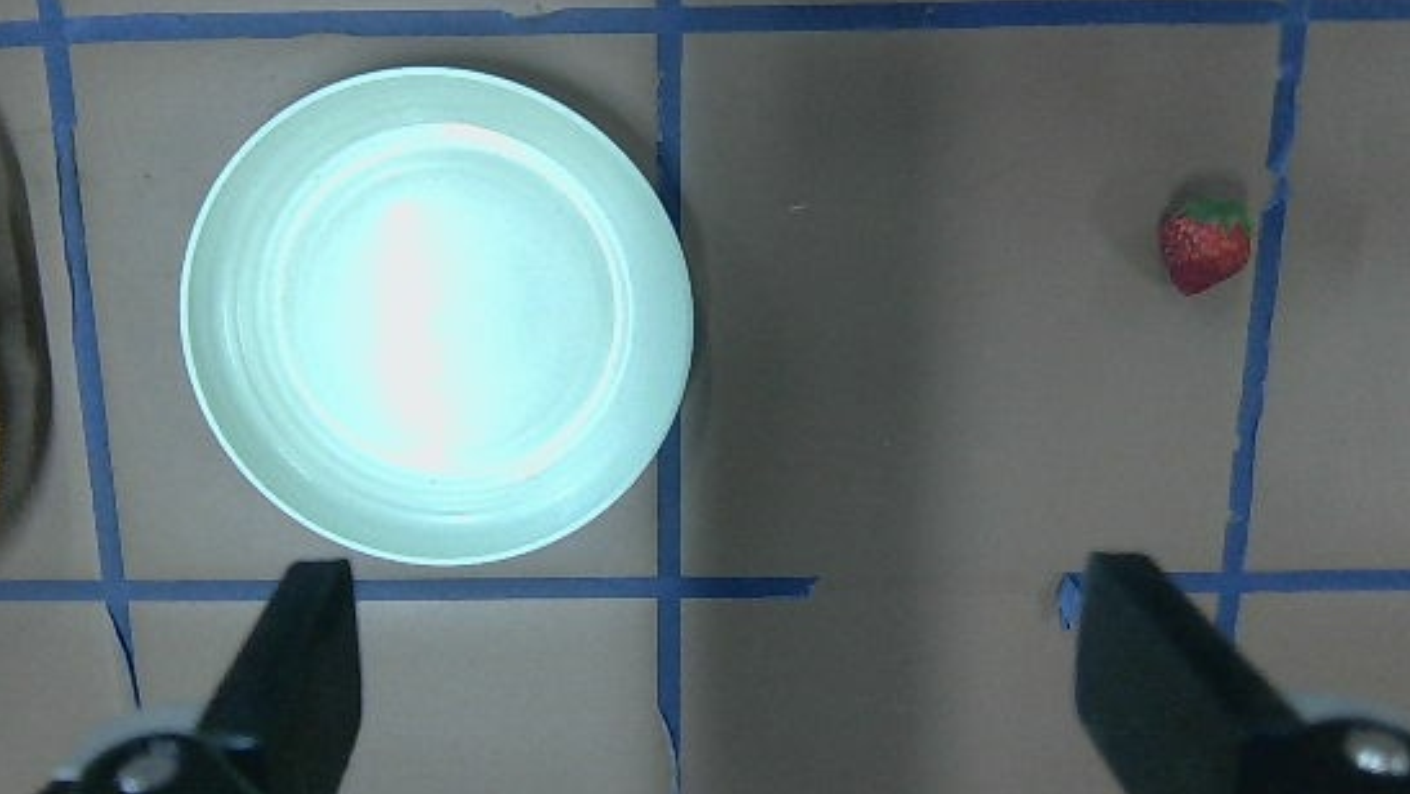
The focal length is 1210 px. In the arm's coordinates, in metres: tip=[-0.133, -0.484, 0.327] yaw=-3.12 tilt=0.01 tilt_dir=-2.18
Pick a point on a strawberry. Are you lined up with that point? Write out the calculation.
Strawberry: at (1202, 230)
Where the gripper would land: (672, 242)
Error right in the image ≈ 0.197 m
Error up in the image ≈ 0.001 m
Image right, in the arm's axes = (cos(yaw), sin(yaw)) = (cos(-3.12), sin(-3.12)) = (-1.000, -0.022)
Image up, in the arm's axes = (-sin(yaw), cos(yaw)) = (0.022, -1.000)
Move = error right · image right + error up · image up = 0.197 · (-1.000, -0.022) + 0.001 · (0.022, -1.000) = (-0.197, -0.005) m
Target = tip + move = (-0.133, -0.484) + (-0.197, -0.005) = (-0.330, -0.489) m
Length of the move = √((-0.197)² + (-0.005)²) = 0.197 m
Lined up (within 0.02 m)? 0.197 ≥ 0.02, so no
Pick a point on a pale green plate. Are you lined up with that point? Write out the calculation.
Pale green plate: at (439, 302)
Where the gripper would land: (672, 242)
Error right in the image ≈ -0.092 m
Error up in the image ≈ -0.025 m
Image right, in the arm's axes = (cos(yaw), sin(yaw)) = (cos(-3.12), sin(-3.12)) = (-1.000, -0.022)
Image up, in the arm's axes = (-sin(yaw), cos(yaw)) = (0.022, -1.000)
Move = error right · image right + error up · image up = -0.092 · (-1.000, -0.022) + (-0.025) · (0.022, -1.000) = (0.091, 0.027) m
Target = tip + move = (-0.133, -0.484) + (0.091, 0.027) = (-0.042, -0.457) m
Length of the move = √(0.091² + 0.027²) = 0.095 m
Lined up (within 0.02 m)? 0.095 ≥ 0.02, so no
